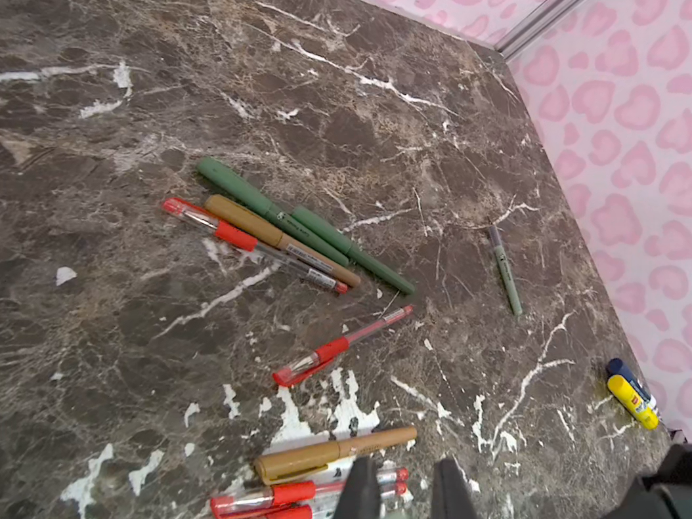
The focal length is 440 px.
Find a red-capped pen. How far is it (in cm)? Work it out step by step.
Pixel: (223, 230)
Endpoints: (165, 200), (344, 292)
Apparent span = sqrt((344 - 165)**2 + (292 - 200)**2) = 201 px
True span ~ 14.7 cm
Distance = focal length * true span / apparent span = 440 * 14.7 / 201 = 32.2 cm
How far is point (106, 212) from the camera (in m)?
0.274
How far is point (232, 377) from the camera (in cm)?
28.8
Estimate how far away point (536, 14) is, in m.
0.816
